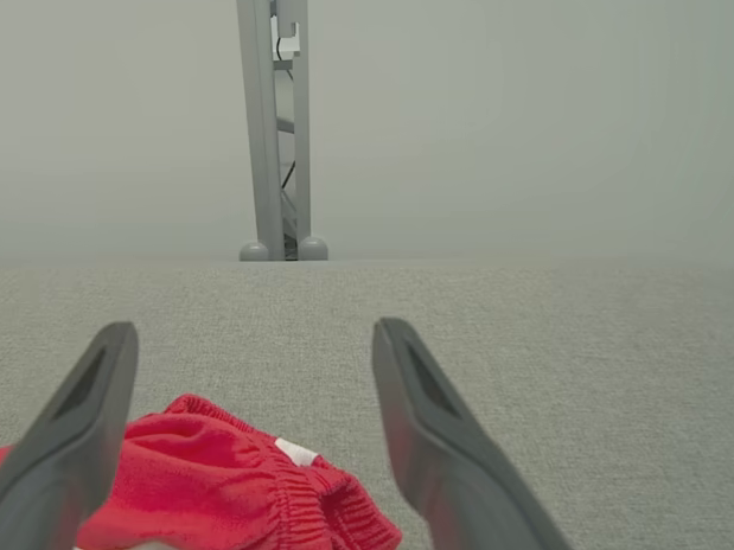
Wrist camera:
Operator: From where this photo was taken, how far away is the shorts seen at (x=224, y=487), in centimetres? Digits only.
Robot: 18.3
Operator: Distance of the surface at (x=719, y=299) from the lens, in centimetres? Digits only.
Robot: 43.7
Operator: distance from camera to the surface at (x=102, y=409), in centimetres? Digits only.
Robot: 7.8
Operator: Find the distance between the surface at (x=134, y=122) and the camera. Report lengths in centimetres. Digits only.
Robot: 65.9
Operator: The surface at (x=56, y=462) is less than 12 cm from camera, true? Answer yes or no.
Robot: Yes
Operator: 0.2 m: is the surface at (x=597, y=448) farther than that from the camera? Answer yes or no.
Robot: Yes
